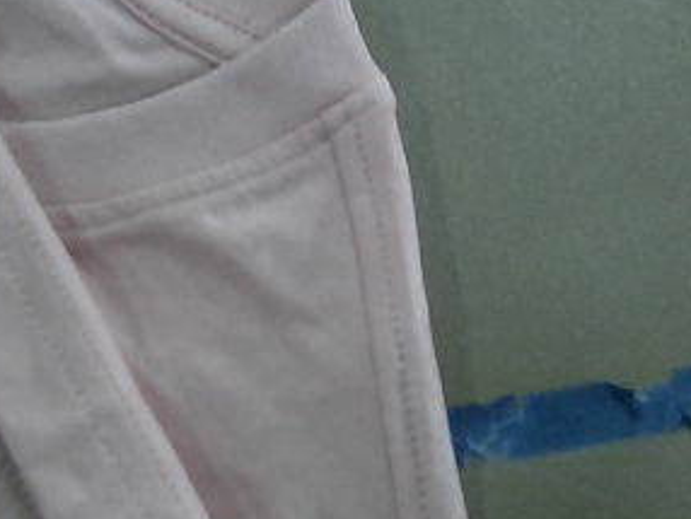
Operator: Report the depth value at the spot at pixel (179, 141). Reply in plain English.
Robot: The spot at pixel (179, 141) is at a depth of 7.7 in.
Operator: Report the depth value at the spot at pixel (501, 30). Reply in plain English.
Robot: The spot at pixel (501, 30) is at a depth of 8.0 in.
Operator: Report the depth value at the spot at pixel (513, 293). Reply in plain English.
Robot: The spot at pixel (513, 293) is at a depth of 7.5 in.
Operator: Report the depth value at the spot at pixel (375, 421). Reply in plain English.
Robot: The spot at pixel (375, 421) is at a depth of 7.3 in.
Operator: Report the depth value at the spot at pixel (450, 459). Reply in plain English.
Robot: The spot at pixel (450, 459) is at a depth of 7.2 in.
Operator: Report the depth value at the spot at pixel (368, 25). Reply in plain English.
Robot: The spot at pixel (368, 25) is at a depth of 8.0 in.
